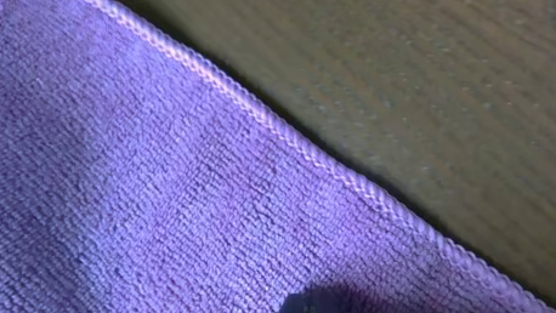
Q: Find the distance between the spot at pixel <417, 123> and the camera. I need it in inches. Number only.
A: 3.8
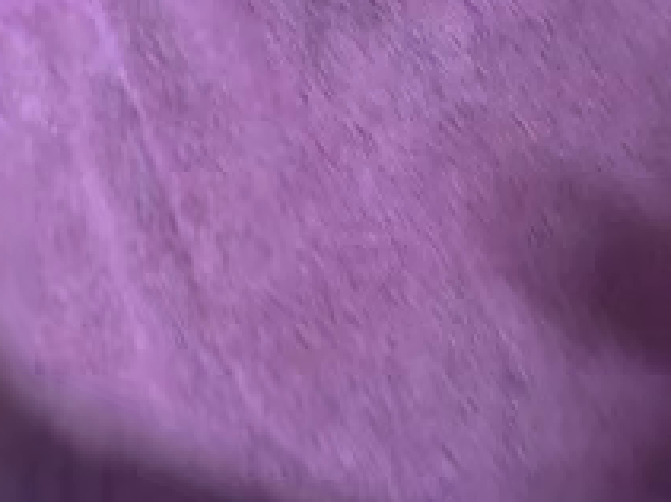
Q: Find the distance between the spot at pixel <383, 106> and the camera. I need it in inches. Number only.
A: 7.2
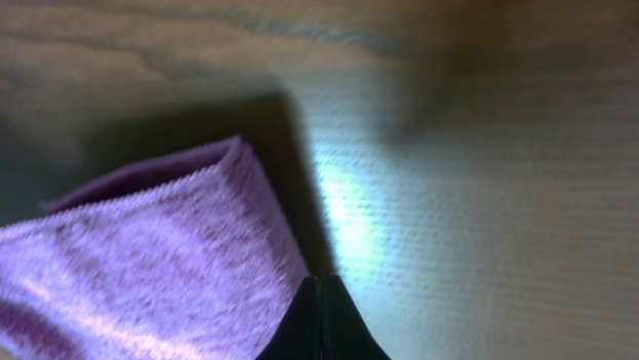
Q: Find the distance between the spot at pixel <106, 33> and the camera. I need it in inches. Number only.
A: 5.3
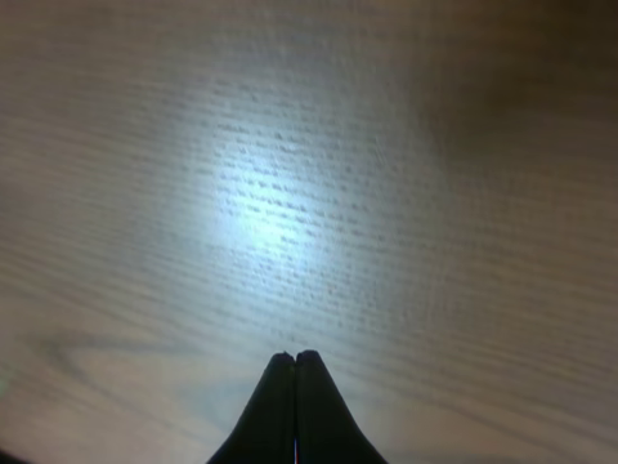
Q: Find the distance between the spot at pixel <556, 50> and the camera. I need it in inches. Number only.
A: 4.5
